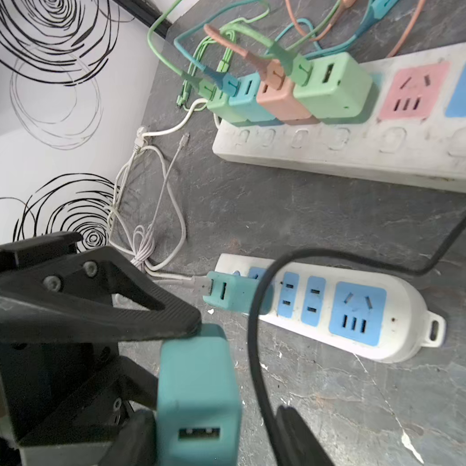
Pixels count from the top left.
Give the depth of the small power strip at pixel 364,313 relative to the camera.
About 19.1cm
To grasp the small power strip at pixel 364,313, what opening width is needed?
About 5.1cm
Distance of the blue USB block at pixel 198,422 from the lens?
About 8.9cm
